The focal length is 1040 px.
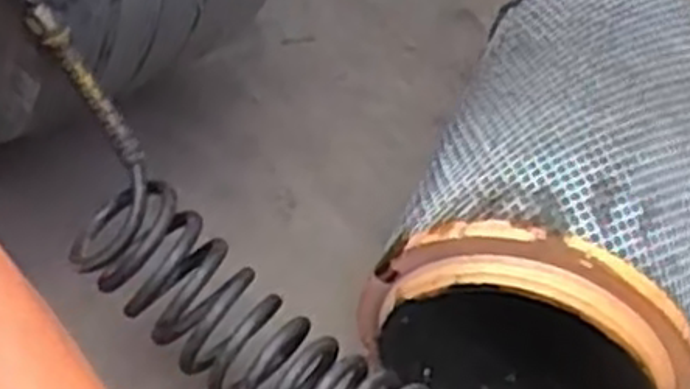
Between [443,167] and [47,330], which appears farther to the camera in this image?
[443,167]

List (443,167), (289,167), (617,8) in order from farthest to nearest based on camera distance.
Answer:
(289,167) > (617,8) > (443,167)

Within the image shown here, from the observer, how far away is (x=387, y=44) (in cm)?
135.5

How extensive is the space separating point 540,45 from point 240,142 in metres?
0.39

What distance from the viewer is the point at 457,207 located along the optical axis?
2.572ft

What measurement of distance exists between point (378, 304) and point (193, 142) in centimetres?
44.2

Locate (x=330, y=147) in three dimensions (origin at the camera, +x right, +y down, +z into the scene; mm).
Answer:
(-17, -56, 1227)

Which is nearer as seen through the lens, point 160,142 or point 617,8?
point 617,8

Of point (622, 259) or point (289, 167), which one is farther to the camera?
point (289, 167)

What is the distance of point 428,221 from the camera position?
2.600ft

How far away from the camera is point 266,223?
1.12 meters

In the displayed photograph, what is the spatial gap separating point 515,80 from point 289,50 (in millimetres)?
508

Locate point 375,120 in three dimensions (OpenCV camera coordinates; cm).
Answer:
(3.6, -8.8, 122.8)

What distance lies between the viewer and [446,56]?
4.178ft

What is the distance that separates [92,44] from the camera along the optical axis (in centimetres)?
82.5

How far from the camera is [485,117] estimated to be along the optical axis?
87.8 centimetres

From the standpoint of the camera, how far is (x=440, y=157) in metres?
0.85

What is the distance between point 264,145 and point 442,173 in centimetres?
38.6

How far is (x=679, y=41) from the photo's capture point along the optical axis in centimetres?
93.2

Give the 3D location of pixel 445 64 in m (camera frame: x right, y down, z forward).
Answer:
(0.123, -0.159, 1.263)

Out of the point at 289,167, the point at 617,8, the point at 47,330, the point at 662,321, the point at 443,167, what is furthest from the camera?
the point at 289,167

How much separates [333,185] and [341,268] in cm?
11.9

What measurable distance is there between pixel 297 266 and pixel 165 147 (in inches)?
9.07
